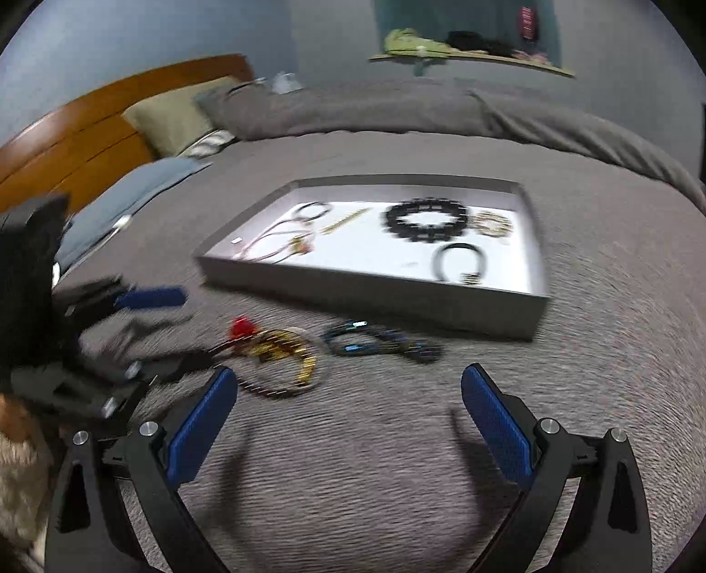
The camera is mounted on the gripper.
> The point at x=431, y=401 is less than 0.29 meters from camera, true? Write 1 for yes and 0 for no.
1
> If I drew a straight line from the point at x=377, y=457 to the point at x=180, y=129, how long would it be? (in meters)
1.29 meters or so.
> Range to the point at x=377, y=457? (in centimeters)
Depth: 11 centimeters.
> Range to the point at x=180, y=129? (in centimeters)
Maybe 88 centimeters.
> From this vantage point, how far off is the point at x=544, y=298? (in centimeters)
13 centimeters or so.
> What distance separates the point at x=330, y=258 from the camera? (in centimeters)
I'd estimate 25 centimeters.
